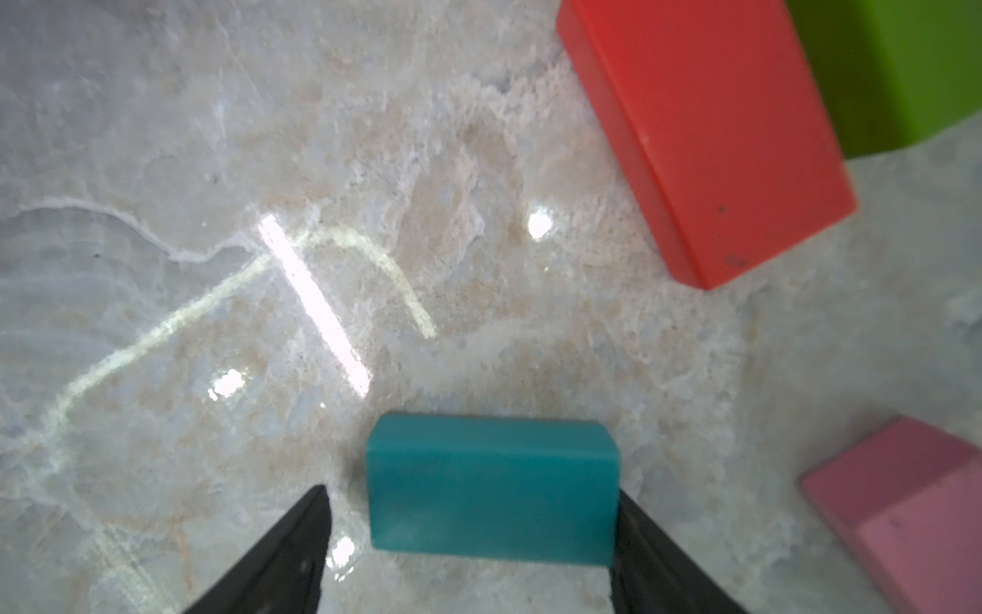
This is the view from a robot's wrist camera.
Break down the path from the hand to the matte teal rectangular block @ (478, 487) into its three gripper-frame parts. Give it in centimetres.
0.2cm right, 1.6cm up, 0.7cm back
